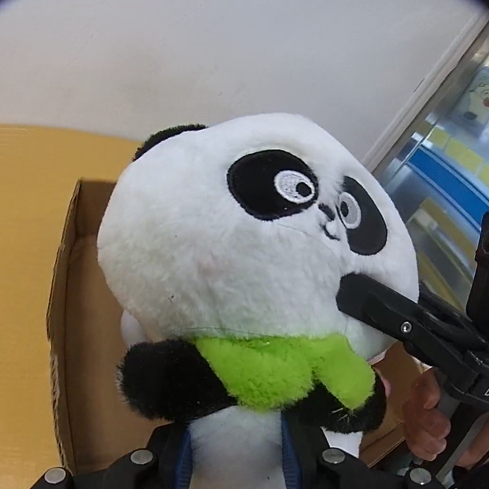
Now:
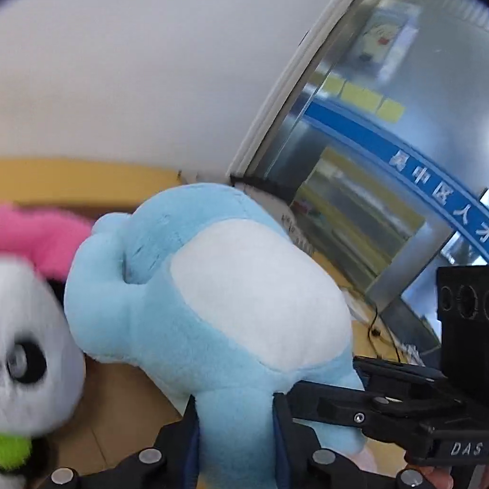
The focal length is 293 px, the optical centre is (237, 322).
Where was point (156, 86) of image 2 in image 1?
[286, 104]
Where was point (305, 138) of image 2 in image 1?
[406, 184]
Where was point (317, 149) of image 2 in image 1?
[418, 198]
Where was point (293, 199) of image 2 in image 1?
hidden
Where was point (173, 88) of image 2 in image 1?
[301, 109]
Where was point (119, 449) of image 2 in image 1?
hidden
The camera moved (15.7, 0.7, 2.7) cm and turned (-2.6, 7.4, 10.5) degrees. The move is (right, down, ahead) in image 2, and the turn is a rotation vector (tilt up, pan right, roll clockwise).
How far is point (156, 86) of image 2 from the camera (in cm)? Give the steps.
Same point in image 1: (286, 104)
Lens distortion: too large to triangulate
Depth ~ 56.8 cm
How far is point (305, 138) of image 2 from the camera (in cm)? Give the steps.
Same point in image 1: (406, 184)
Lens distortion: too large to triangulate
Depth ~ 84.2 cm
